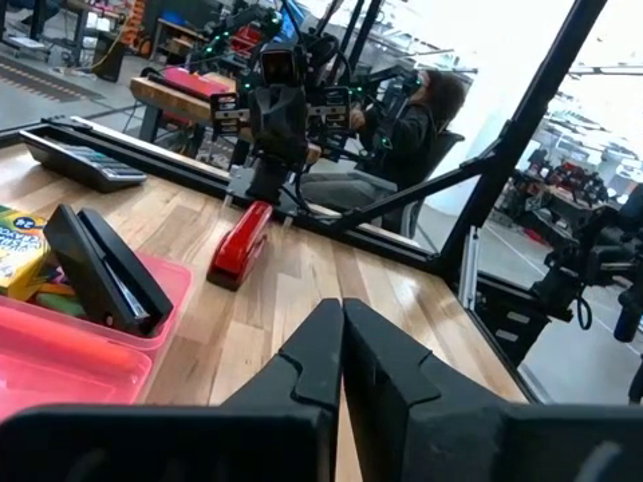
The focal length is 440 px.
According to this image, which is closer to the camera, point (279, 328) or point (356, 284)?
point (279, 328)

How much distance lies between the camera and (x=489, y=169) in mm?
739

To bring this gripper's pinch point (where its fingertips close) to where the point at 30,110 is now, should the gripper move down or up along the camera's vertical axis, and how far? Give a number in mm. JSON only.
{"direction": "up", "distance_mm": 1065}

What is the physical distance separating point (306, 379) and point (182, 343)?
0.34m

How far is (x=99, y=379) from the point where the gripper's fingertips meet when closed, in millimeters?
263

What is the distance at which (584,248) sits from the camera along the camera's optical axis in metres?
0.80

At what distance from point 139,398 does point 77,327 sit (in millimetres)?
83

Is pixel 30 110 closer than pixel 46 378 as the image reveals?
No

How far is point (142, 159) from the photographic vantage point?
2.340ft

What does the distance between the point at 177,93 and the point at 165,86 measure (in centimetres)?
6.4

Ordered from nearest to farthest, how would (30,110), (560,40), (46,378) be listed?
(46,378) → (560,40) → (30,110)

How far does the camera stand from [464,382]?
65 millimetres

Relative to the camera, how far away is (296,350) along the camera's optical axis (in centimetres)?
7.5

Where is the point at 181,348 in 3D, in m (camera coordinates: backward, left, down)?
(-0.363, 0.119, 0.091)

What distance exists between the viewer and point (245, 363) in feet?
1.25

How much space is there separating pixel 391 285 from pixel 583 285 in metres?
0.41

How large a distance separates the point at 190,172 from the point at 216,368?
1.625 feet

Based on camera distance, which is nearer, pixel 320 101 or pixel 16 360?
pixel 16 360

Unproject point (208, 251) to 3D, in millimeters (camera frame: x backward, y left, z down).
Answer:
(-544, 144, 13)

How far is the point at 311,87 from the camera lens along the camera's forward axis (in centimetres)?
60.0

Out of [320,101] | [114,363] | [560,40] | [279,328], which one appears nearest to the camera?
[114,363]

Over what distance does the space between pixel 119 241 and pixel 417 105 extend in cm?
153.2

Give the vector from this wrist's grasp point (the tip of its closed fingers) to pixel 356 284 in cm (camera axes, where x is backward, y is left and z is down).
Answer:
(-52.8, -4.4, 4.4)

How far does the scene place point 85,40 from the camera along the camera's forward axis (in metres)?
4.74

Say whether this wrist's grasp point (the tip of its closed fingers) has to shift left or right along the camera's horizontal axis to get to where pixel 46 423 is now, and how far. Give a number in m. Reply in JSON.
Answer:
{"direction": "left", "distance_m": 0.028}

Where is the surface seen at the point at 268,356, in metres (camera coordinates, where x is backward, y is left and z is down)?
(-0.400, 0.050, 0.107)

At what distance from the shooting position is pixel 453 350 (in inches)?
22.23
